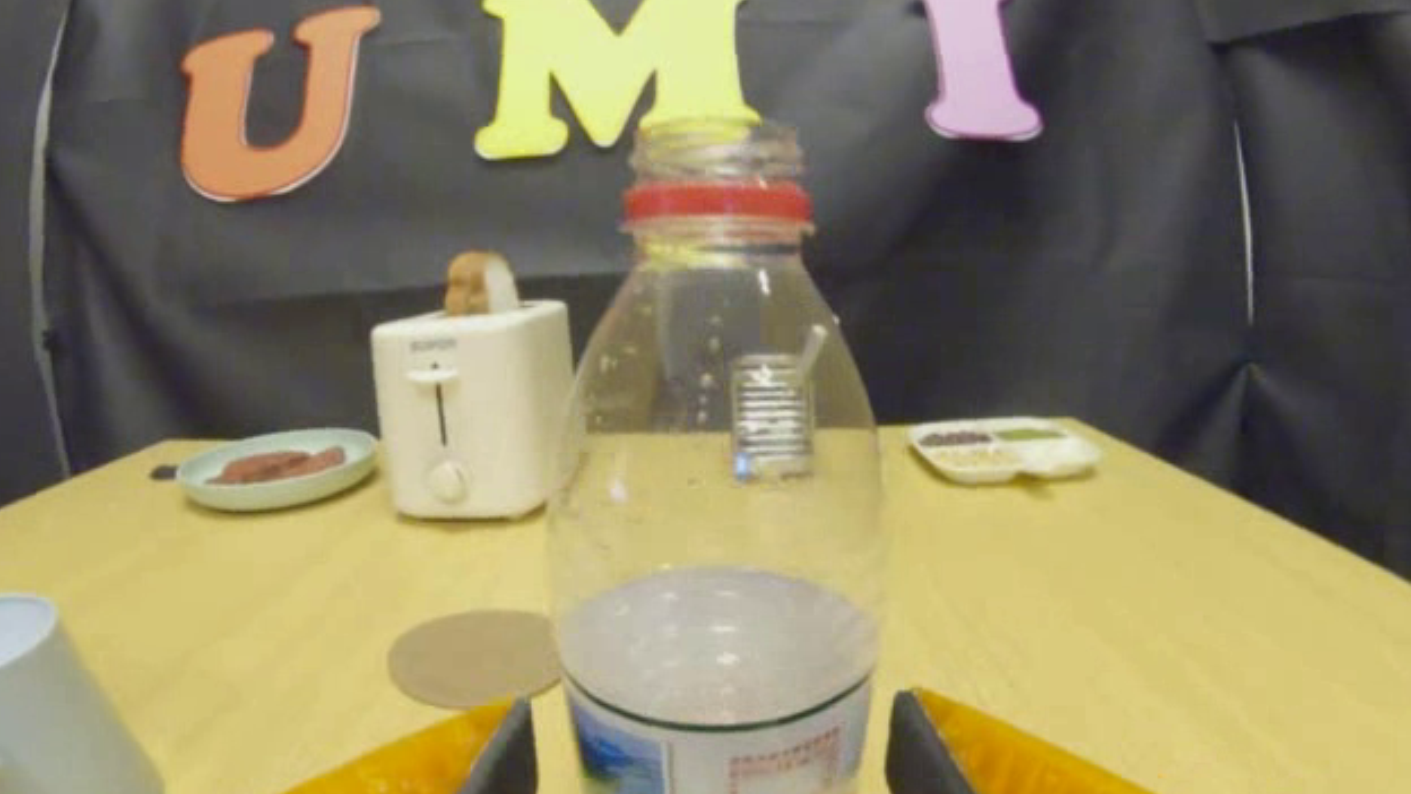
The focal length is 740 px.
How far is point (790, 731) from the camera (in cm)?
11.9
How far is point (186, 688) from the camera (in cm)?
26.2
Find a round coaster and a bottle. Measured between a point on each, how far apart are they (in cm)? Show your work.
Round coaster: at (471, 661), depth ≈ 30.3 cm
Bottle: at (713, 514), depth ≈ 11.7 cm
Offset in the image plane ≈ 14.9 cm
Depth offset = 30.3 − 11.7 = 18.6 cm
Total distance = √(offset in the image plane² + depth offset²) = √(14.9² + 18.6²) = 23.8 cm
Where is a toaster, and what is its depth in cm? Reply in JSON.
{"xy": [471, 367], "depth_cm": 49.8}
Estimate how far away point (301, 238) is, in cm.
82.8
